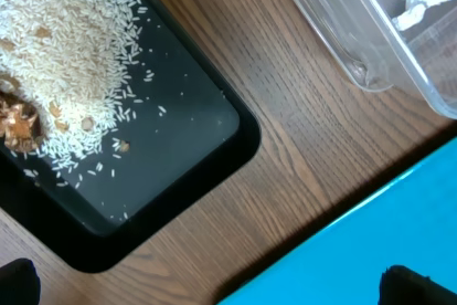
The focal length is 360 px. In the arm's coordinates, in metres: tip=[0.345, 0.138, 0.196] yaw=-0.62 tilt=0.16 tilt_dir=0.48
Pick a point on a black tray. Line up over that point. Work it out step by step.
Black tray: pixel (193, 145)
Where the gripper would land: (192, 116)
Offset right in the picture ≈ 0.000 m
Offset up in the picture ≈ -0.024 m
Picture right, in the arm's axes = (cos(yaw), sin(yaw)) = (cos(-0.62), sin(-0.62)) = (0.814, -0.581)
Picture up, in the arm's axes = (-sin(yaw), cos(yaw)) = (0.581, 0.814)
Move = offset right × picture right + offset up × picture up = 0.000 × (0.814, -0.581) + (-0.024) × (0.581, 0.814) = (-0.014, -0.020) m
Target = tip + move = (0.345, 0.138) + (-0.014, -0.020) = (0.331, 0.118) m
Distance to move = √((-0.014)² + (-0.020)²) = 0.024 m
Lined up to begin with (within 0.02 m)? 0.024 ≥ 0.02, so no
